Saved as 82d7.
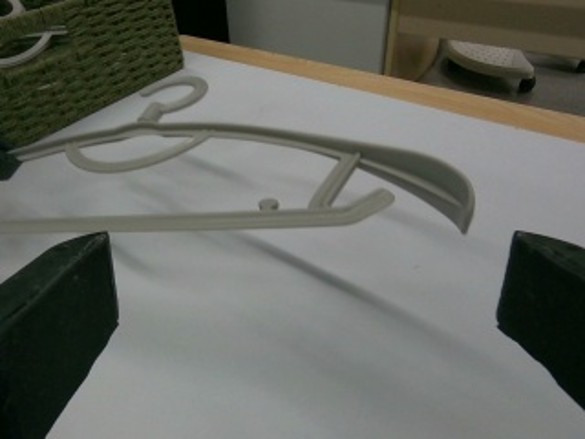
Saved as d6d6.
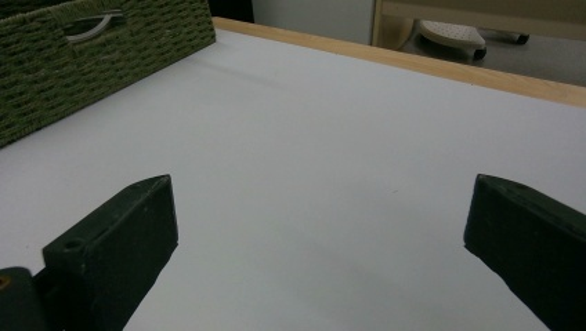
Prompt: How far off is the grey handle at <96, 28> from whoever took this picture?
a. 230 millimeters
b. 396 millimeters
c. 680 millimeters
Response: b.

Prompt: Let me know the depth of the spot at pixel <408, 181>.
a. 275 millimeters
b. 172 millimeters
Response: a.

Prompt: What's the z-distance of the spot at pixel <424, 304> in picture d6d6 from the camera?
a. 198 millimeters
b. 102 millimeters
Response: a.

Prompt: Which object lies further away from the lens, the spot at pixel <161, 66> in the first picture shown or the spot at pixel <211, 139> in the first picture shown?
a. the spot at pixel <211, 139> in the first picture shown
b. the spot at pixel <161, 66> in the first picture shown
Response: b.

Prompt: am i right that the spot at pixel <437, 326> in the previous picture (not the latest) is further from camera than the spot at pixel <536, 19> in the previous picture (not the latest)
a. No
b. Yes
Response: a.

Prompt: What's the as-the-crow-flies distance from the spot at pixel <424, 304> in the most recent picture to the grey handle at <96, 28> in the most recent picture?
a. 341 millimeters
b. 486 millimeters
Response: b.

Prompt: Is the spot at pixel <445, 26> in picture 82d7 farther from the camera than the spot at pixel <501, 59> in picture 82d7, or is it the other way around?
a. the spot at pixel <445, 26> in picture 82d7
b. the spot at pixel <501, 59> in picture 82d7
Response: b.

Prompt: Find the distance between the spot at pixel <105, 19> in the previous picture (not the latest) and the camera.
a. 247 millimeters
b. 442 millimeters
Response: b.

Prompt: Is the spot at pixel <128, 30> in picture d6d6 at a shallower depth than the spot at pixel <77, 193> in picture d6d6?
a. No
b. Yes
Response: a.

